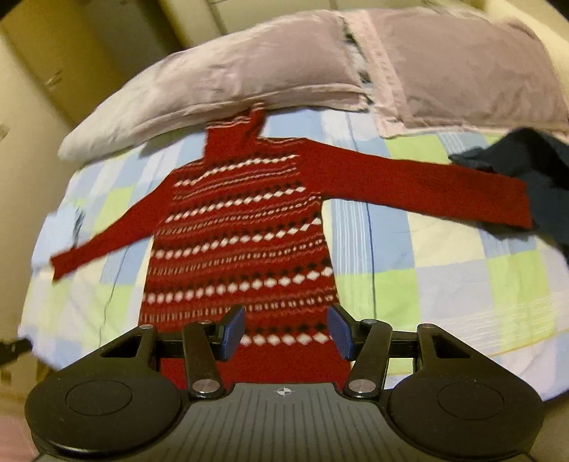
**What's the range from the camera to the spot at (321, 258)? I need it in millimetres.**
Approximately 441 millimetres

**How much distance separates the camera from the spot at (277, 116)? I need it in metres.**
Approximately 0.662 metres

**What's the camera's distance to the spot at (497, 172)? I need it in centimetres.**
Approximately 35.5 centimetres

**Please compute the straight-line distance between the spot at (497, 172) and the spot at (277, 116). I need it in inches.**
Approximately 21.9 inches

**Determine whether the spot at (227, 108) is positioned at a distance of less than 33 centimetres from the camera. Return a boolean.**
False

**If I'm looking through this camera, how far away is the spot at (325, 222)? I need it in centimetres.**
Approximately 48.3 centimetres

